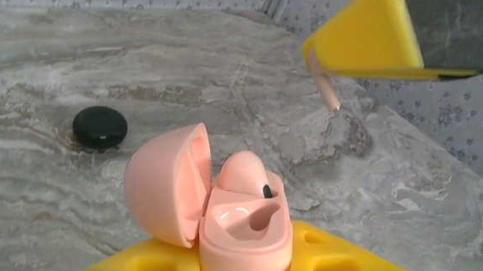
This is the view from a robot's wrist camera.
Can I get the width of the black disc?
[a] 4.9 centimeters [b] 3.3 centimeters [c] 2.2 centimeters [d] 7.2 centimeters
a
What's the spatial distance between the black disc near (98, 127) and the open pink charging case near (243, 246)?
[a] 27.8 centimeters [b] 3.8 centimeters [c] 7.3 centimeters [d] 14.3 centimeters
a
